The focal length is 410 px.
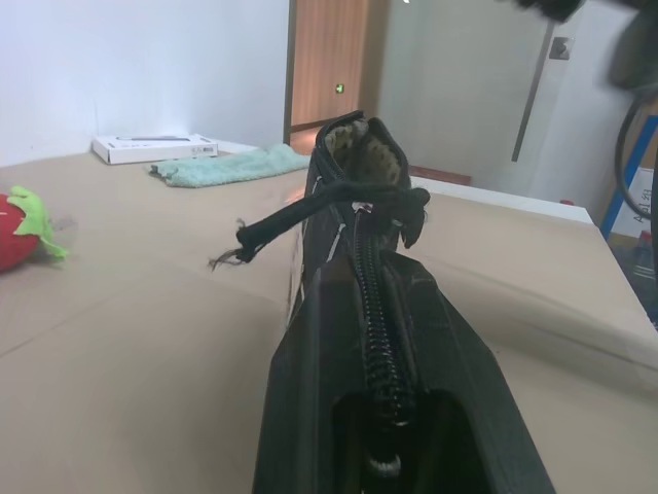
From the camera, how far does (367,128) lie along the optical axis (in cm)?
15.3

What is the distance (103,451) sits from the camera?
178mm

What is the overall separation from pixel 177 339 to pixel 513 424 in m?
0.234

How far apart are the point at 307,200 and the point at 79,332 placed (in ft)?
0.709

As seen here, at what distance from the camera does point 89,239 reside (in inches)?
14.71

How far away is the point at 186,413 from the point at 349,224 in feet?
0.502

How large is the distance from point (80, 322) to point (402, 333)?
26.4cm

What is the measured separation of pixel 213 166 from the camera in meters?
0.605

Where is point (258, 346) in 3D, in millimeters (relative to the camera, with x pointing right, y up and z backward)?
(-44, -60, -254)

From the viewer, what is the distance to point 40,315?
0.264 metres

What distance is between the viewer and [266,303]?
0.302 meters

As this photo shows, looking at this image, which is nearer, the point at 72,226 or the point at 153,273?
the point at 153,273

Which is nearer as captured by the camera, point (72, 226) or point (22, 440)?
point (22, 440)

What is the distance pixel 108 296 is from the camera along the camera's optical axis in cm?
29.0

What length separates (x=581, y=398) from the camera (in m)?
0.239

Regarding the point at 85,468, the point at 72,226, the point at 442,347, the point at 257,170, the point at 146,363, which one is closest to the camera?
the point at 442,347

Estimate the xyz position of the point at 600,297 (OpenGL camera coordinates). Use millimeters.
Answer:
(245, -44, -362)

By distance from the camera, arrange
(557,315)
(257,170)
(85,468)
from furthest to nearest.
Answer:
(257,170)
(557,315)
(85,468)

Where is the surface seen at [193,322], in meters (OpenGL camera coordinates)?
(-0.090, -0.049, -0.271)

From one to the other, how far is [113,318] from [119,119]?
1.861 ft

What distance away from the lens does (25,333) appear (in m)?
0.246

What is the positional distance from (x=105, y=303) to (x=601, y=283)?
1.435 ft

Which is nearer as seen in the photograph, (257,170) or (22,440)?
(22,440)
